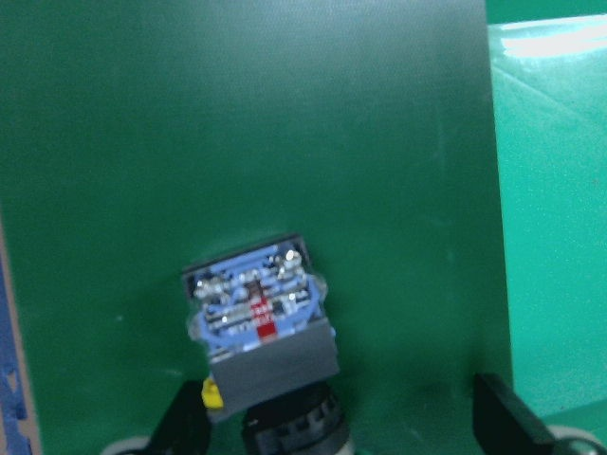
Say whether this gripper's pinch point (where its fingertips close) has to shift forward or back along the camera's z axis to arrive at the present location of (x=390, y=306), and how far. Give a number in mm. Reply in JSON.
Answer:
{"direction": "back", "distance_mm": 20}

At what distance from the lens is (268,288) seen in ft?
0.381

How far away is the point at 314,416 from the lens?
4.53 inches

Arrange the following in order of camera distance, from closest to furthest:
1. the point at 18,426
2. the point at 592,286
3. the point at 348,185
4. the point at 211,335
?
the point at 211,335 → the point at 348,185 → the point at 18,426 → the point at 592,286

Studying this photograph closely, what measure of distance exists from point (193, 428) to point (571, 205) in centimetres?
20.6

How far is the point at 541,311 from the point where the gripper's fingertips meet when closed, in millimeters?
126

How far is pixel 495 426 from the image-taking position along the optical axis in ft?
0.421

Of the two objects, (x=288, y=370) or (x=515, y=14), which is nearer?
(x=288, y=370)

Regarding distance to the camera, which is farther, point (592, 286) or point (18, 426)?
point (592, 286)

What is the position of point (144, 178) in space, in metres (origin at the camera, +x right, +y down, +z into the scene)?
(-0.046, -0.015, 0.127)

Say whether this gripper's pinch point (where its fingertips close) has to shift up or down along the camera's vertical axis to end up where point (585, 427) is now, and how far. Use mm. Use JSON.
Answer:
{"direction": "down", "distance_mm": 45}

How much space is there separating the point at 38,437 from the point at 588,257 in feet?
0.816

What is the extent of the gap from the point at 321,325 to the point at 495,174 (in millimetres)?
78

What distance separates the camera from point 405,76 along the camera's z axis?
137 mm

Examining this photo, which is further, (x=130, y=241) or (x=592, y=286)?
(x=592, y=286)

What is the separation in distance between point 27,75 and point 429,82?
117 millimetres

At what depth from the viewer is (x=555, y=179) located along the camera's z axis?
0.728ft

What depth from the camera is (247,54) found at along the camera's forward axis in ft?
0.426

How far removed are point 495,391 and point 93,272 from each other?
0.402 feet

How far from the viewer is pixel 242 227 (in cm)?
13.2

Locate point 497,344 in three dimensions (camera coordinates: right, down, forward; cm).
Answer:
(6.4, 3.9, 14.7)

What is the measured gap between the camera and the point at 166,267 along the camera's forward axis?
12.9cm

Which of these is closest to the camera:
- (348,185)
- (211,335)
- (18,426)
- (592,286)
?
(211,335)

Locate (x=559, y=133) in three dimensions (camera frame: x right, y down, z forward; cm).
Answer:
(12.8, -4.8, 22.1)

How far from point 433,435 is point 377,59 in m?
0.123

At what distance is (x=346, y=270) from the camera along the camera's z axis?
13.8cm

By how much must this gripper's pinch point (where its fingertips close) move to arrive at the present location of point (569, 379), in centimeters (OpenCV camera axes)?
(12.5, 2.0, 6.7)
